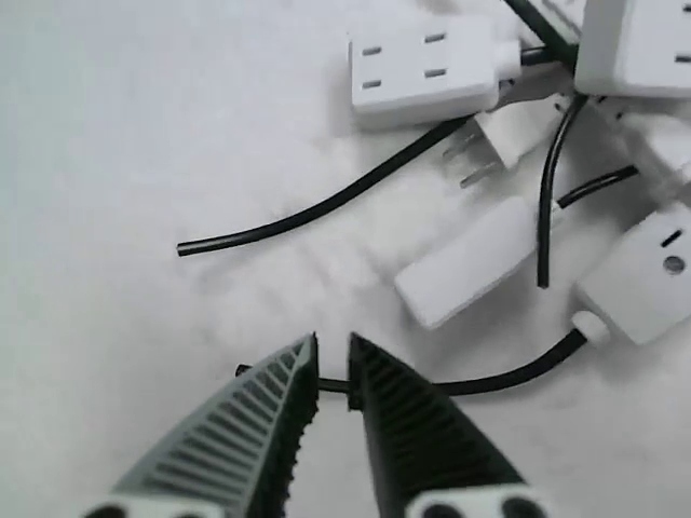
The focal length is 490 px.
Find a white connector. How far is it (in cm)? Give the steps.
Location: (437, 70)
Opposite edges: (351, 86), (520, 56)
Apparent span = sqrt((520 - 351)**2 + (86 - 56)**2) = 172 px
Physical span ~ 5.6 cm
Depth = focal length * physical span / apparent span = 490 * 5.6 / 172 = 16.0 cm
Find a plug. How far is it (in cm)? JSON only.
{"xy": [637, 290], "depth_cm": 14.6}
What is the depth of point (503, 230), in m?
0.150
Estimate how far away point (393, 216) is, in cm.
18.6
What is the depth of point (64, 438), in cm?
22.5
